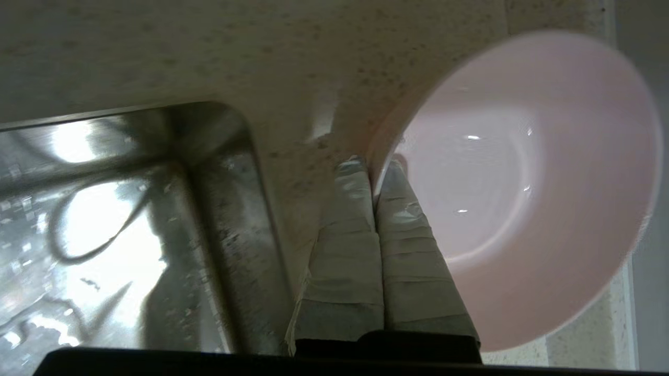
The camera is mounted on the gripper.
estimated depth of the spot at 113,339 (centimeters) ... 28.2
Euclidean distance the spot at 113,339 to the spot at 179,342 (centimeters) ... 5.2
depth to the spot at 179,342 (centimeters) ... 30.2
